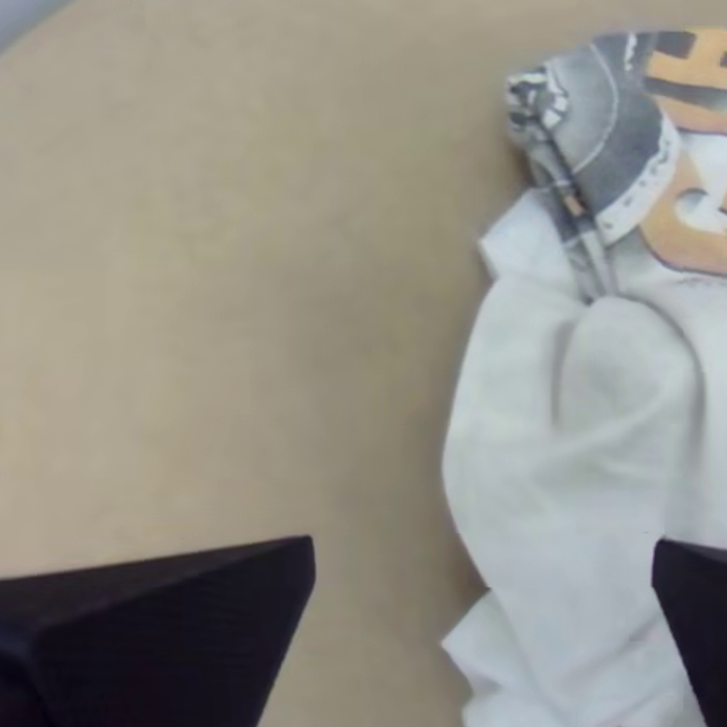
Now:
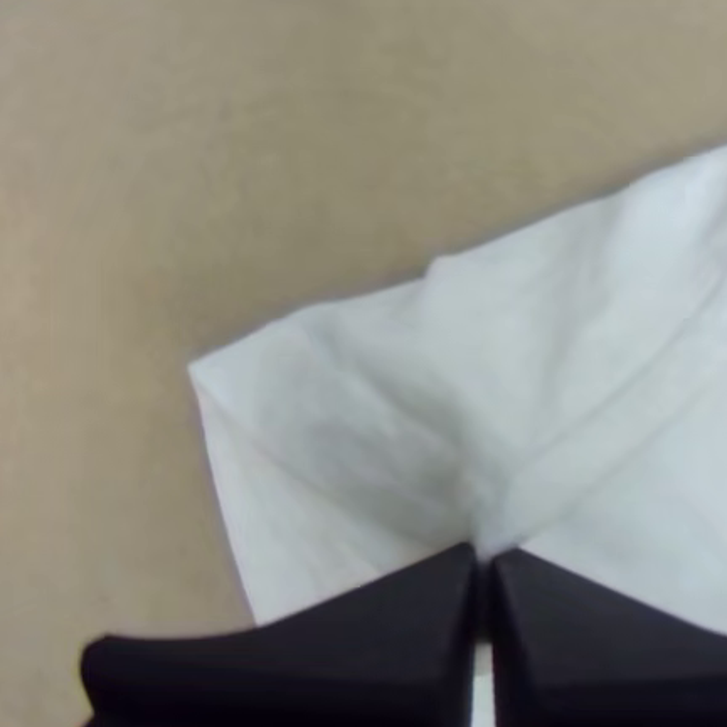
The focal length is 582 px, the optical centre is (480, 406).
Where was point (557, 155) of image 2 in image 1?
[238, 81]
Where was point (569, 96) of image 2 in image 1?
[248, 43]
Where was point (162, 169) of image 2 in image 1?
[21, 186]
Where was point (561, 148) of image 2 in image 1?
[241, 76]
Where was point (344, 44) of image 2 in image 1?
[108, 80]
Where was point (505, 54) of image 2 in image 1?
[204, 39]
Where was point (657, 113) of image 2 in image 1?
[320, 23]
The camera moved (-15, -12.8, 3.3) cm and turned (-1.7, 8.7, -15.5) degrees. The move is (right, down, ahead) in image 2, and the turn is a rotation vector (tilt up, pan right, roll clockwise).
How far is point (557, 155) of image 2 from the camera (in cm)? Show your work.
Match in image 1: (238, 81)
Lens distortion: too large to triangulate
Depth by eye: about 21.1 cm
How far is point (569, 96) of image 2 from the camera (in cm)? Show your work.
Match in image 1: (248, 43)
Lens distortion: too large to triangulate
Depth by eye: about 21.6 cm
